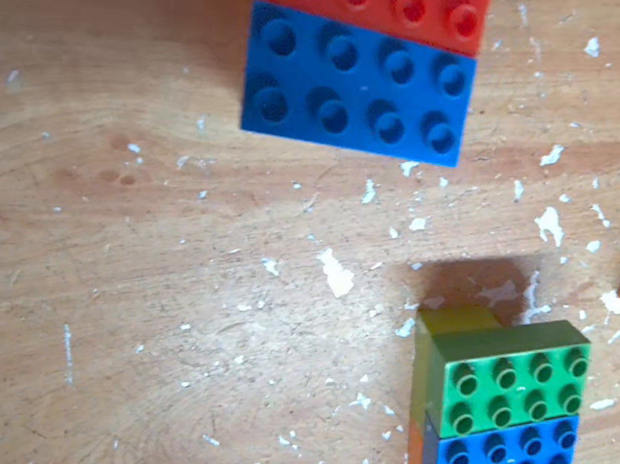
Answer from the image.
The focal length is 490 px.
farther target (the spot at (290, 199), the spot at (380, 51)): The spot at (290, 199)
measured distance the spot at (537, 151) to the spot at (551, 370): 3.3 inches
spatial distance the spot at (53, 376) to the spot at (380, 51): 6.1 inches
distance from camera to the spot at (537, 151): 7.5 inches
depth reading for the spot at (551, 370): 6.8 inches
